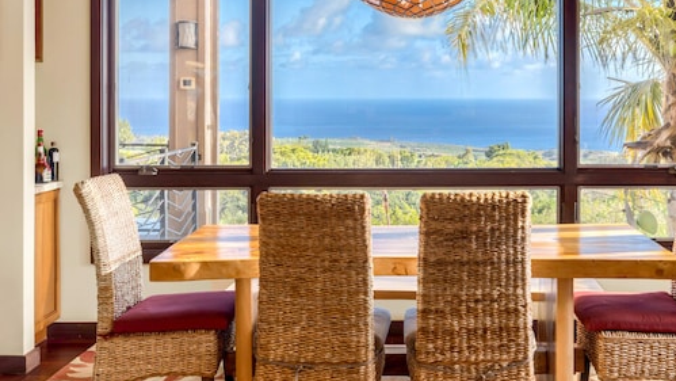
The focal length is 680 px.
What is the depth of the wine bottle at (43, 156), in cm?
379.7
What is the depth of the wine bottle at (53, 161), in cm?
389.1
